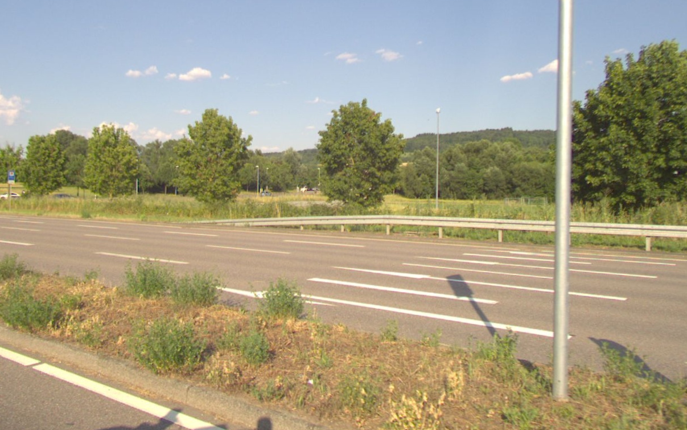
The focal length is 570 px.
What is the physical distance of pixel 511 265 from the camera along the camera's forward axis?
1347 cm

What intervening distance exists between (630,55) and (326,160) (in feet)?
58.1

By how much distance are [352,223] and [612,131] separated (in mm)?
14025

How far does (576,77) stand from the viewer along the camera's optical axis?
327 centimetres

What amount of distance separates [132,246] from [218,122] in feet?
105

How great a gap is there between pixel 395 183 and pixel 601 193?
14.0 meters

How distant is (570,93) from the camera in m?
3.32

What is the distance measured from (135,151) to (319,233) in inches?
1552

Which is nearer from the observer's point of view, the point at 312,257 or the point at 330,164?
the point at 312,257

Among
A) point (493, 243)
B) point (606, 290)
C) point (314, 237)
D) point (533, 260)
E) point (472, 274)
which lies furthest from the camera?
point (314, 237)

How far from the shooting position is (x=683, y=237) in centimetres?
1650

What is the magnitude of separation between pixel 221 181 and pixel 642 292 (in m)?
39.1

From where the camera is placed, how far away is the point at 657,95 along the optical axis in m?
26.9

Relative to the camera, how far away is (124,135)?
55891 mm

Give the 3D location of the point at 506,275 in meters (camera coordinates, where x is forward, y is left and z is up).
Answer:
(11.37, -3.05, -1.09)

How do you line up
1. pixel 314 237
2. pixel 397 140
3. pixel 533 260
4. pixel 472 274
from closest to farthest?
pixel 472 274, pixel 533 260, pixel 314 237, pixel 397 140

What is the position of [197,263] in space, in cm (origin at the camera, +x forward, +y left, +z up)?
(1151, 302, -98)

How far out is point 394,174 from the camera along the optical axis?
38620 mm

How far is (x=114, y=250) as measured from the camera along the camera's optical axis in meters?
13.9

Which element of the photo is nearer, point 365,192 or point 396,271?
point 396,271

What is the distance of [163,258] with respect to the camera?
1210 centimetres

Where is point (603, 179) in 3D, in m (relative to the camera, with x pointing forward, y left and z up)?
(28.41, -12.10, 1.69)

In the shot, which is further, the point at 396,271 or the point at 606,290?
the point at 396,271
